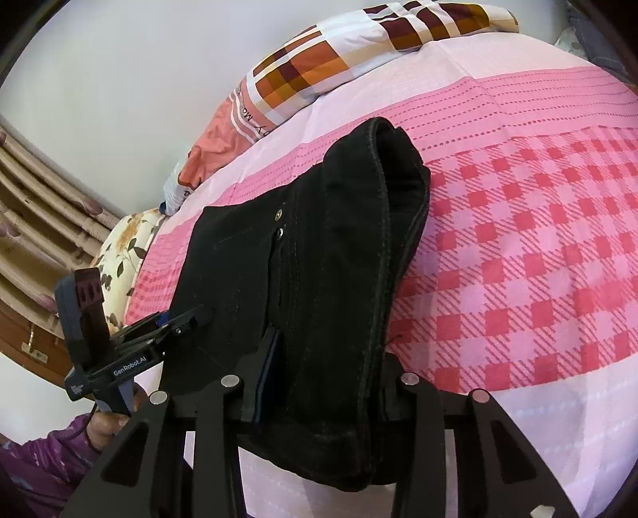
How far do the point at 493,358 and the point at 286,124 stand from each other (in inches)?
18.79

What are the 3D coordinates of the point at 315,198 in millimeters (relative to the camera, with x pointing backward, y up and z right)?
(-124, 37, -1)

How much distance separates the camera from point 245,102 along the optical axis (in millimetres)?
399

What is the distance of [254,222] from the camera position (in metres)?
0.189

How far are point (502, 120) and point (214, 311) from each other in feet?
0.946

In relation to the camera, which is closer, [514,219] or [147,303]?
[514,219]

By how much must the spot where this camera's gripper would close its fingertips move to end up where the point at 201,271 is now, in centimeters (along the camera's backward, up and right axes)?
(-9.7, 3.4, -11.7)

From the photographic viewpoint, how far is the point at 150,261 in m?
0.613

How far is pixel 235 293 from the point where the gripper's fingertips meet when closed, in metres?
0.078

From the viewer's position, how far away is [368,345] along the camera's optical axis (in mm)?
72

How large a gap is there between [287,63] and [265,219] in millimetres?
377

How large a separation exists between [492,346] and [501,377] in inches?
0.62

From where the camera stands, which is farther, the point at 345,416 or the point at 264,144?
the point at 264,144

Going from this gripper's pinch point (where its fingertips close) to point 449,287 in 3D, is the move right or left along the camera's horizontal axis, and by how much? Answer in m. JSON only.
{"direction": "right", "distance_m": 0.069}

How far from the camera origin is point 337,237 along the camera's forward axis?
0.093 metres

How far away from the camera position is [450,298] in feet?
0.372

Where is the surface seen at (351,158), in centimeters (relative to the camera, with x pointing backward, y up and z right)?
(-10.0, 4.8, 1.5)

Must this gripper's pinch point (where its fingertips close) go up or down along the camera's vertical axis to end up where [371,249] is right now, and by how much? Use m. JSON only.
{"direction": "up", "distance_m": 0.043}

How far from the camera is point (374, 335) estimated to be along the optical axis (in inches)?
2.88

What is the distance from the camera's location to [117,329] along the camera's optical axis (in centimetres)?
55.9

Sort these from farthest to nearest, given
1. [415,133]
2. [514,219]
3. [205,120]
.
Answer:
[205,120]
[415,133]
[514,219]

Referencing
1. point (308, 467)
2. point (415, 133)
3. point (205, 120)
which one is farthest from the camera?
point (205, 120)

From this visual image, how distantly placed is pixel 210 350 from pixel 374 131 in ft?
0.632

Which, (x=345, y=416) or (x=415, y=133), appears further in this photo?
(x=415, y=133)

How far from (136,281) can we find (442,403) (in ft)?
2.830

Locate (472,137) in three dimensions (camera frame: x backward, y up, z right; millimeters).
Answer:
(-143, 103, 122)

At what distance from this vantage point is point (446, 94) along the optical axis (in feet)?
0.593
